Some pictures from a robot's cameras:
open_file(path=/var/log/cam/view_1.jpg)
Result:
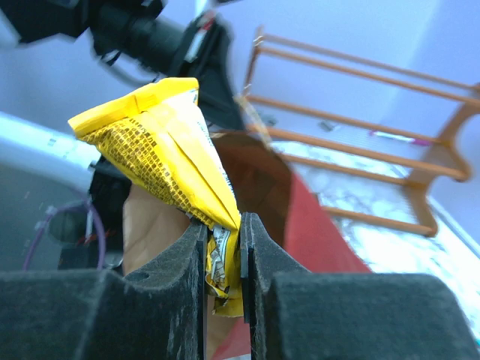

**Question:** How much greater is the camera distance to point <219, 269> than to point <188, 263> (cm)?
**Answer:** 3.6cm

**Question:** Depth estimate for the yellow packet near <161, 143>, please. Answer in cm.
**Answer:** 12.2cm

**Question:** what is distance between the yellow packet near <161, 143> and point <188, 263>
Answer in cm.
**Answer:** 5.8cm

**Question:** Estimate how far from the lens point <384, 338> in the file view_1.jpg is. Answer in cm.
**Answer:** 2.9cm

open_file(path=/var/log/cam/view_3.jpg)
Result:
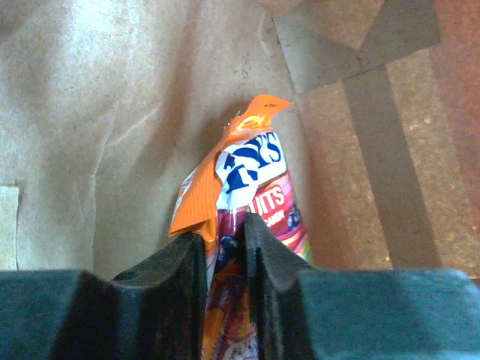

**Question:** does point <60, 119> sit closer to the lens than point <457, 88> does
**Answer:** yes

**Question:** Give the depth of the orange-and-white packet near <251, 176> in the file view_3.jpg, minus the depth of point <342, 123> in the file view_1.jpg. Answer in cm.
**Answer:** -50.3cm

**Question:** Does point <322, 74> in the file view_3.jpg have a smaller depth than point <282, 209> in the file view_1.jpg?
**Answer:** yes

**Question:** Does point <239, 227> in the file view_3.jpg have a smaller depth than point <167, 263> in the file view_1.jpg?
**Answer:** no

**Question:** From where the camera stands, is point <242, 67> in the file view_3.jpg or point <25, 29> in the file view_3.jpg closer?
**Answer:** point <25, 29> in the file view_3.jpg

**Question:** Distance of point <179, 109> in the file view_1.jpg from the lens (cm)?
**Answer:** 13.6cm

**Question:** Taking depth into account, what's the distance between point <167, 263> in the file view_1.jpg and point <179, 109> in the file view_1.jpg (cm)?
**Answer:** 7.7cm

